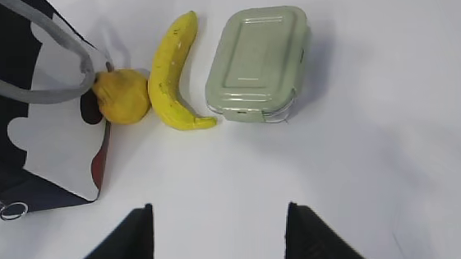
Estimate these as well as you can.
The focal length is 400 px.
How wide must the gripper open to fit around the pale green lunch box located at column 255, row 81?

Looks like 10.2cm.

Which lies at a shorter distance from the camera: the banana located at column 174, row 47 or the pale green lunch box located at column 255, row 81?

I'd say the pale green lunch box.

